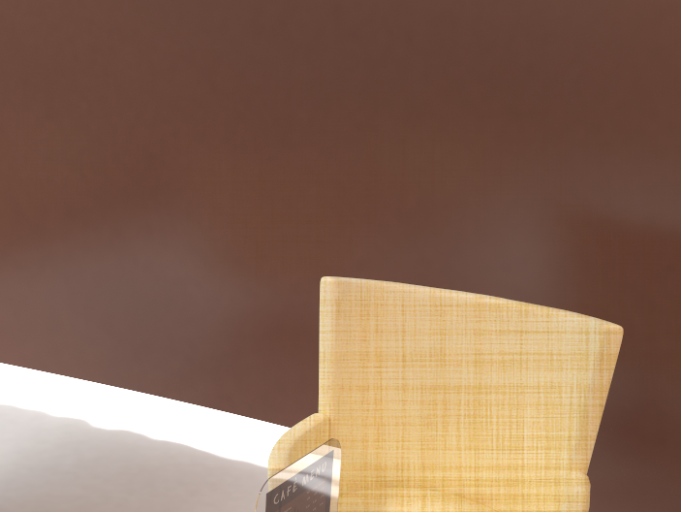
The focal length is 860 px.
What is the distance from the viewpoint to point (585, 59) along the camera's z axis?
2651 millimetres

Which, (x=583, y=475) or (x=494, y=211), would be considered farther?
(x=494, y=211)

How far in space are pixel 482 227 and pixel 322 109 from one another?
2.37ft

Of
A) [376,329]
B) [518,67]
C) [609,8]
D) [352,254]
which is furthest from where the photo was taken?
[352,254]

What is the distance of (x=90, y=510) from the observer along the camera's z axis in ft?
9.52

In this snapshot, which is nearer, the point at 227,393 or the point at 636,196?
the point at 636,196

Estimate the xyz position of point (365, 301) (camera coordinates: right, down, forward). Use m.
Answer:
(0.06, 0.11, 2.16)

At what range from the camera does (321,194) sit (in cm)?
317

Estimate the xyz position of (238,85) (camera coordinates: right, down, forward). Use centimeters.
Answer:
(-38, -63, 323)

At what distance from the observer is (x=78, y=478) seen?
10.2 feet

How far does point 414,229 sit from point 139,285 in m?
1.24

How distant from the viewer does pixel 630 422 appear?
2.74m

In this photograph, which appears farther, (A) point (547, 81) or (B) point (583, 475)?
(A) point (547, 81)

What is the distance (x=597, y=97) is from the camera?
2.65m

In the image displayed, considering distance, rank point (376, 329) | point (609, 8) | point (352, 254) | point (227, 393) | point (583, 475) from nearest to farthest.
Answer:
point (583, 475) < point (376, 329) < point (609, 8) < point (352, 254) < point (227, 393)

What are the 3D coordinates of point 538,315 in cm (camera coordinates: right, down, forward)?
(48, 14, 207)

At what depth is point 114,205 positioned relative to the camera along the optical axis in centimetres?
354

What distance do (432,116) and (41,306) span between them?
1952 millimetres

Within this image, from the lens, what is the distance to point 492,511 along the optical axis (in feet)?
7.01

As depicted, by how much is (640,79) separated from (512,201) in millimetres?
545

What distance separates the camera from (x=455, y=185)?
293 centimetres

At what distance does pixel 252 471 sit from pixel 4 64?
1944 millimetres

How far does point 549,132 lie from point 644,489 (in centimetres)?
120
